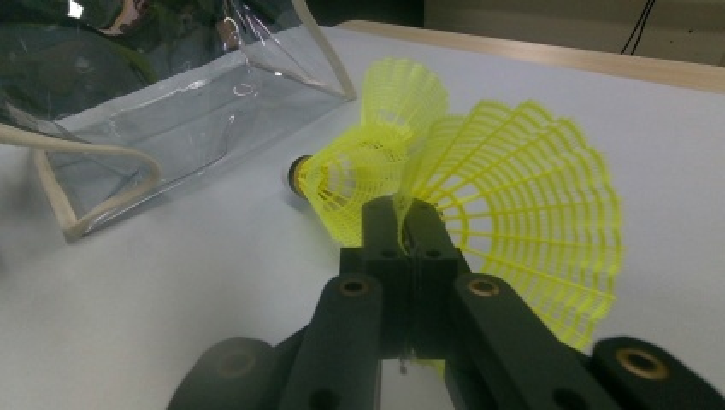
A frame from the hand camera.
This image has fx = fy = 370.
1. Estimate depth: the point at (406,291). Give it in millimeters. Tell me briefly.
The depth of the point at (406,291) is 82mm.
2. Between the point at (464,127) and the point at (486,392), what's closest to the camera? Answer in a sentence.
Between the point at (464,127) and the point at (486,392), the one closer to the camera is the point at (486,392).
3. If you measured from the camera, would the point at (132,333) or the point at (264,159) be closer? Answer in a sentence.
The point at (132,333) and the point at (264,159) differ in depth, and the closer of them is the point at (132,333).
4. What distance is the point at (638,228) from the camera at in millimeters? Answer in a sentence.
From the look of it, the point at (638,228) is 181mm from the camera.
